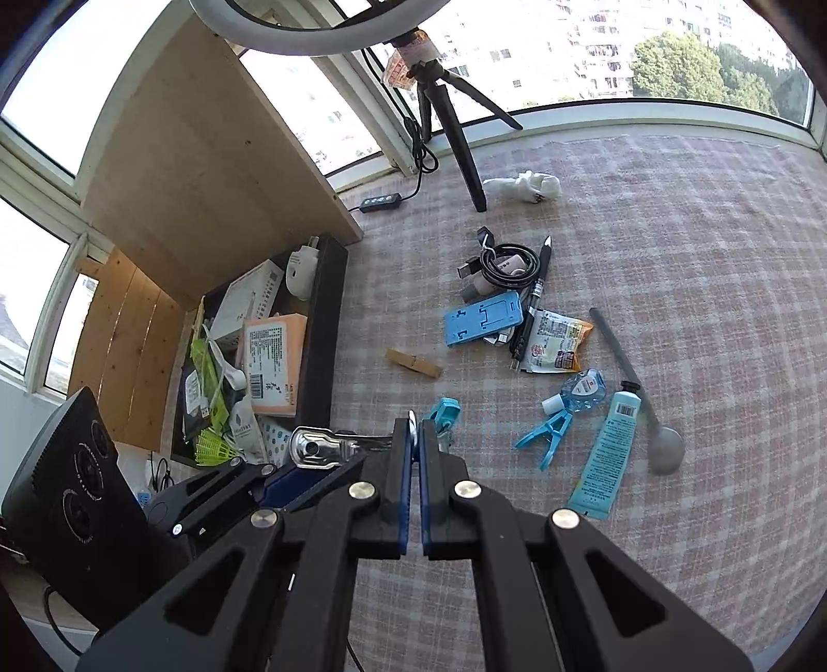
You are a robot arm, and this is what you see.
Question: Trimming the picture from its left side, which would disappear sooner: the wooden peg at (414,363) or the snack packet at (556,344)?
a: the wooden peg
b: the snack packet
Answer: a: the wooden peg

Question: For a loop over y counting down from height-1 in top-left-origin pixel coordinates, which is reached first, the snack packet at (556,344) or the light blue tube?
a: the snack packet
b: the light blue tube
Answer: b: the light blue tube

